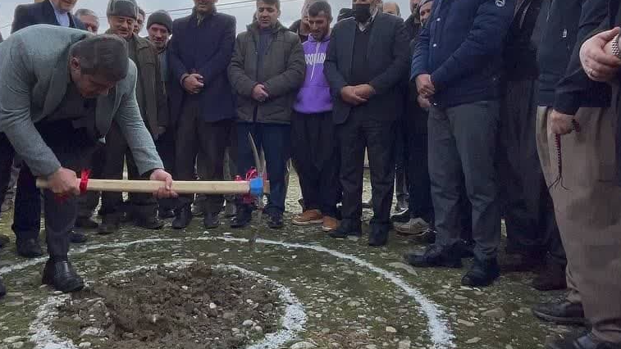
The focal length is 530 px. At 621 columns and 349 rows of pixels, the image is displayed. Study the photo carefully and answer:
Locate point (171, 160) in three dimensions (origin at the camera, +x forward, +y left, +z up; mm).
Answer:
(5793, 1549, 155)

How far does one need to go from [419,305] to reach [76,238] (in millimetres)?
3133

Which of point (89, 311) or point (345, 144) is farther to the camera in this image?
point (345, 144)

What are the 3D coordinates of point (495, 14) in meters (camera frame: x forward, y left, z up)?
(4.00, -1.37, 1.21)

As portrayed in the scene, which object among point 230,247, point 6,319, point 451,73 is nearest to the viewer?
point 6,319

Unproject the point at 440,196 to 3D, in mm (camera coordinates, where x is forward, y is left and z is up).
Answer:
(4315, -1006, -158)

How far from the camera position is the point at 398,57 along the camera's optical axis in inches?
199

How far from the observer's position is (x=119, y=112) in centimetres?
370

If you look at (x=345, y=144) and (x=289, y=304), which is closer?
(x=289, y=304)

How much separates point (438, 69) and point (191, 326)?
257 cm

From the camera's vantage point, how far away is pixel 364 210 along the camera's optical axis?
718 cm

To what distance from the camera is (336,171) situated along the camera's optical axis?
5683 mm

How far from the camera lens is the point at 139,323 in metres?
3.02

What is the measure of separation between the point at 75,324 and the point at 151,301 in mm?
452

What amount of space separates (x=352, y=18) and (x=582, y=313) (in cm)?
328

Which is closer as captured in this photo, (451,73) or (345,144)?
(451,73)

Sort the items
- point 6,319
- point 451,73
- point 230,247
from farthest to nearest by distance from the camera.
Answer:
point 230,247
point 451,73
point 6,319

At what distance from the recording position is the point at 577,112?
2.79 m

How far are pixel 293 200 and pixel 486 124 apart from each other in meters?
4.24

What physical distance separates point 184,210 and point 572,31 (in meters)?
3.91

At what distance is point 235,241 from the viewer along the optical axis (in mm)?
5053

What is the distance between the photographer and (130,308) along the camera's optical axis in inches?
124

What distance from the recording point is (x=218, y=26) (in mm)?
5473
